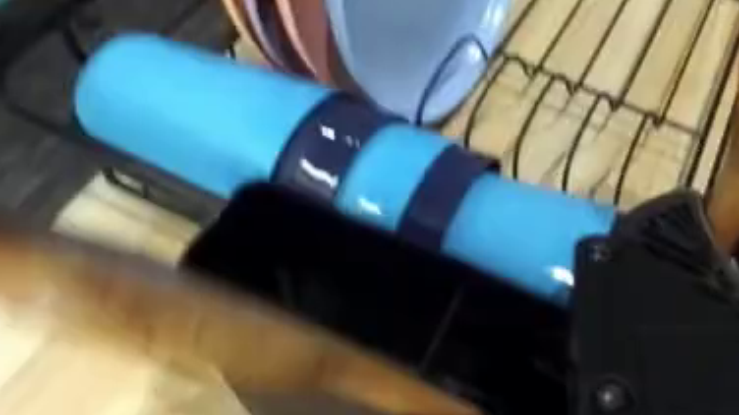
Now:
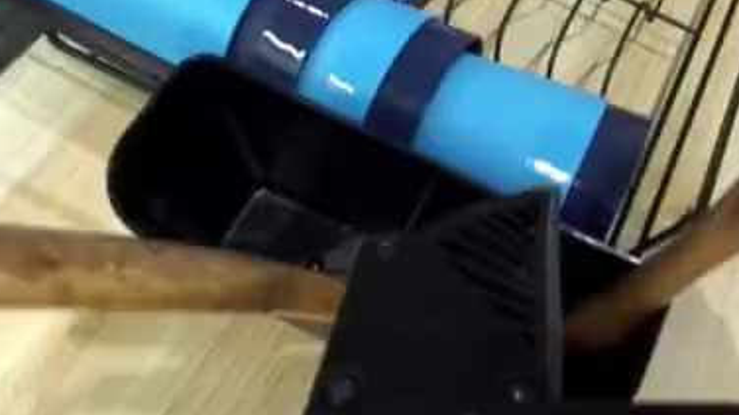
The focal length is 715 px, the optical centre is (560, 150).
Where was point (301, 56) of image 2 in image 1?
[335, 181]
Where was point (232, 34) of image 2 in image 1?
[275, 164]
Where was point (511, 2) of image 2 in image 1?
[527, 120]
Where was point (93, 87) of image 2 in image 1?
[143, 218]
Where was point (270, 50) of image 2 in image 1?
[306, 178]
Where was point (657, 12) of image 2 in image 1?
[663, 119]
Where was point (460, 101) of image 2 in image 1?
[482, 216]
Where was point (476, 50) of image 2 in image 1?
[495, 168]
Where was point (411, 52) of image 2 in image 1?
[435, 172]
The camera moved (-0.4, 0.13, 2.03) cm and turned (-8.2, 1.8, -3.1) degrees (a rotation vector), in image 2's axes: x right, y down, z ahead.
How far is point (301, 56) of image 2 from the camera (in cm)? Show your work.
Same point in image 1: (335, 181)
Lens distortion: small
Corrected for the turn = (335, 181) rotated by (8.2, -1.8, 3.1) degrees = (310, 65)
Parallax in x = 310 - 301 = 9 px, too small to triangulate
Depth by eye: about 25.9 cm
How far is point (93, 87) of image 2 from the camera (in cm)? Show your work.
Same point in image 1: (143, 218)
Lens distortion: small
Corrected for the turn = (143, 218) rotated by (8.2, -1.8, 3.1) degrees = (112, 92)
Parallax in x = 112 - 93 = 19 px
Pixels from centre = 112 - 560 = -448 px
Depth = (focal length * move right - pixels from centre * move ahead) / parallax = (715 * (-0.4) - (-448) * 2.03) / 19 = (-286 - (-909.44)) / 19 = 623.44 / 19 = 32.8 cm
